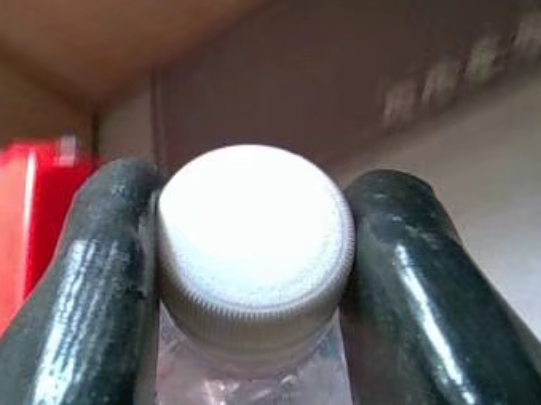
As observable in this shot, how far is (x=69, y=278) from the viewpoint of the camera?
6.5 cm

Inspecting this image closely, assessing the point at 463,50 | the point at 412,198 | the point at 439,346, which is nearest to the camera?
the point at 439,346

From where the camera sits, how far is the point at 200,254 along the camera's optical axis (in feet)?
0.272

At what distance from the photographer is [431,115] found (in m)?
0.953

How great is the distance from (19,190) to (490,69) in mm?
667

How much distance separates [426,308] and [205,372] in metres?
0.046

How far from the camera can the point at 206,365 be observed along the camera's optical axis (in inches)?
3.81

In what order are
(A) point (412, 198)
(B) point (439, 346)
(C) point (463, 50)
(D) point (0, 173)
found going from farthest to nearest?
(C) point (463, 50)
(D) point (0, 173)
(A) point (412, 198)
(B) point (439, 346)

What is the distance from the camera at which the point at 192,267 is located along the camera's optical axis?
8.2cm

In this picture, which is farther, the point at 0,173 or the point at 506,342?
the point at 0,173

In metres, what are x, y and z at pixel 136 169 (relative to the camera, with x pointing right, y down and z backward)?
(-0.019, -0.005, -0.091)

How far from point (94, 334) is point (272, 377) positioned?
0.147 feet

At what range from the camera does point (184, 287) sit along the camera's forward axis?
81 mm

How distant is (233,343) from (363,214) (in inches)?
0.95

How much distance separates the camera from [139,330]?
0.063 m

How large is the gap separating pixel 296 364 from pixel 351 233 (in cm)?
2.2

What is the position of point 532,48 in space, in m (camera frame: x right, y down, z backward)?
(0.365, -0.218, -0.927)

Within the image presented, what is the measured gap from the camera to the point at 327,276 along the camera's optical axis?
82 millimetres

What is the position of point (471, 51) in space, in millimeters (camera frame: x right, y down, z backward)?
(293, -223, -963)

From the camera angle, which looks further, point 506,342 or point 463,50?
point 463,50

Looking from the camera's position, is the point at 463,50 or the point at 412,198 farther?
the point at 463,50

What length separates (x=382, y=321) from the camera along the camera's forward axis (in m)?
0.072

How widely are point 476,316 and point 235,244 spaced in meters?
0.032
